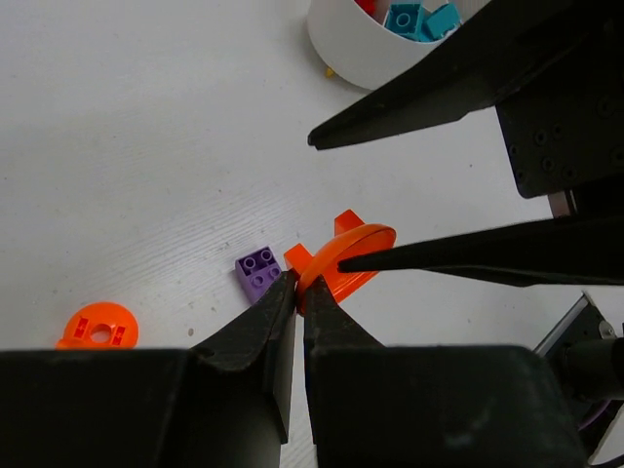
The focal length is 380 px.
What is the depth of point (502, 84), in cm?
11.7
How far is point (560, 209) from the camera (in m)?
0.13
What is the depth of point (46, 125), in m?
0.30
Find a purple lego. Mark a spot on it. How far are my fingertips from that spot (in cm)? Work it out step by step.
Where the fingertips would meet: pixel (299, 281), depth: about 14.9 cm
Purple lego: pixel (258, 268), depth: about 31.8 cm
Forward = object depth - fingertip depth = 31.8 - 14.9 = 16.9 cm
Right of the fingertips: about -4.1 cm
Down from the fingertips: about 0.8 cm
Total distance = sqrt(forward^2 + right^2 + down^2) = sqrt(16.9^2 + (-4.1)^2 + 0.8^2) = 17.4 cm
